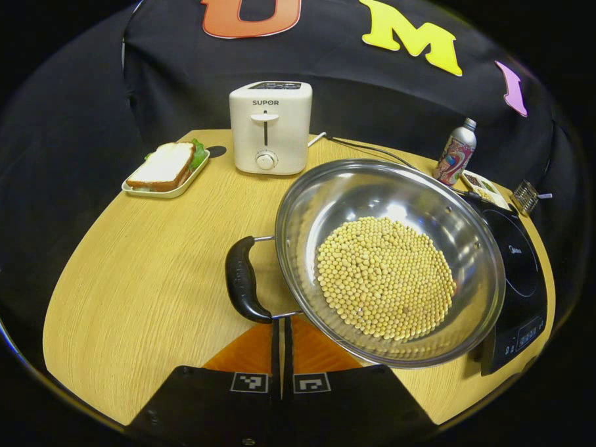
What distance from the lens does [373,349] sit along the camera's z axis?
138 mm

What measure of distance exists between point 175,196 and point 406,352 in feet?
1.182

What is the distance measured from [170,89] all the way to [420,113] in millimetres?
731

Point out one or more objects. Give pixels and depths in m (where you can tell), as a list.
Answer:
- black induction cooktop [518, 265]
- small tray [174, 193]: 0.268 m
- round wooden table [144, 285]: 0.176 m
- metal bottle [456, 152]: 0.311 m
- steel pot [459, 219]: 0.232 m
- white toaster [270, 127]: 0.258 m

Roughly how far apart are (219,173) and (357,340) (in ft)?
1.092

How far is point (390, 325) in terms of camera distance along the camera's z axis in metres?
0.170

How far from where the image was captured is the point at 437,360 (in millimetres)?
103

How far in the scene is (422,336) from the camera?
155mm

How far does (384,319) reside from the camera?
17.6 cm

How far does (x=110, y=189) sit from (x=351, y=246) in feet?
2.129

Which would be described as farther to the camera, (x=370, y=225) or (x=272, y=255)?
(x=370, y=225)

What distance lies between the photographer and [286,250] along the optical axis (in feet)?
0.558

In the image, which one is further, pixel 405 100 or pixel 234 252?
pixel 405 100

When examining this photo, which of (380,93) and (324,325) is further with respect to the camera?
(380,93)

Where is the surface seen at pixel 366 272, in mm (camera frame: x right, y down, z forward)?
(75, 59, 213)

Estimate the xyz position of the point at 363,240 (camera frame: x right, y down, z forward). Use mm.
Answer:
(79, 22, 243)

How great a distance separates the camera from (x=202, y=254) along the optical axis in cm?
21.7

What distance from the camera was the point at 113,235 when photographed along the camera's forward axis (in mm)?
214
